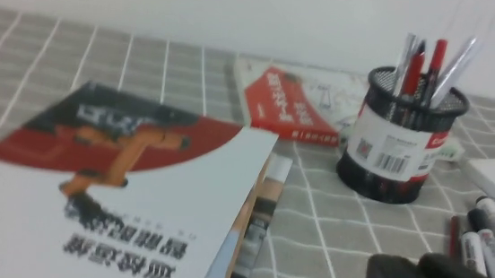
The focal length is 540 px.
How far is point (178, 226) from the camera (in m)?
0.411
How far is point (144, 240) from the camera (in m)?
0.393
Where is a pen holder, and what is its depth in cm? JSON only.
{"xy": [398, 136], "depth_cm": 48.7}
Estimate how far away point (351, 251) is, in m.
0.450
